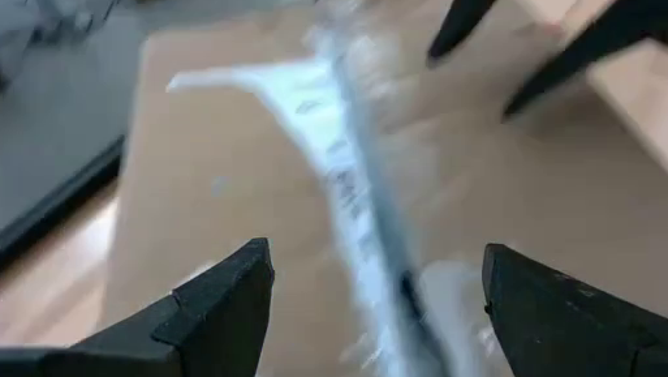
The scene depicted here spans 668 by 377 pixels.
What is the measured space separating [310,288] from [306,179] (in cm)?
6.0

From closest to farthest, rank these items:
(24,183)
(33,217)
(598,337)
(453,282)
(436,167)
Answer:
(598,337) < (453,282) < (436,167) < (33,217) < (24,183)

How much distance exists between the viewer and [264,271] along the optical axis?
0.097m

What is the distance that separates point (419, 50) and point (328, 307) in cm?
17.9

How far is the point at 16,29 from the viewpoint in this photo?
211.3 centimetres

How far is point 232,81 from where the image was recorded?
26.9 centimetres

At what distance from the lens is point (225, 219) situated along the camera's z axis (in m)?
0.214

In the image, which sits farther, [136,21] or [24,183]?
[136,21]

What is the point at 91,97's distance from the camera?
5.860ft

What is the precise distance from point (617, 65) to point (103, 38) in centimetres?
223.8

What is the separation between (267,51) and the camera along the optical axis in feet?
0.932

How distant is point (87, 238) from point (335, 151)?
24.2 cm

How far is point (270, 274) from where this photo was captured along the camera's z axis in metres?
0.102

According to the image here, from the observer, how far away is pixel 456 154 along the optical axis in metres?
0.234

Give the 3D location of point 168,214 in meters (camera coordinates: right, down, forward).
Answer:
(-0.084, 0.013, 0.216)

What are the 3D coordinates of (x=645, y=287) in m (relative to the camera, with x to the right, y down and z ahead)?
(0.133, 0.042, 0.177)

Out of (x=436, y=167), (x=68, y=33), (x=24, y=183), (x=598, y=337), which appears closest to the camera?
(x=598, y=337)

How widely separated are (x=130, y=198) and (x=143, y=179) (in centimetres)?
1.3

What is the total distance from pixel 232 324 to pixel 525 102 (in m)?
0.167

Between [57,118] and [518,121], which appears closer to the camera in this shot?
[518,121]

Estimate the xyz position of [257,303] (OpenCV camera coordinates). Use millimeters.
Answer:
(-17, 25, 92)

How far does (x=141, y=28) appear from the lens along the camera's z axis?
81.32 inches
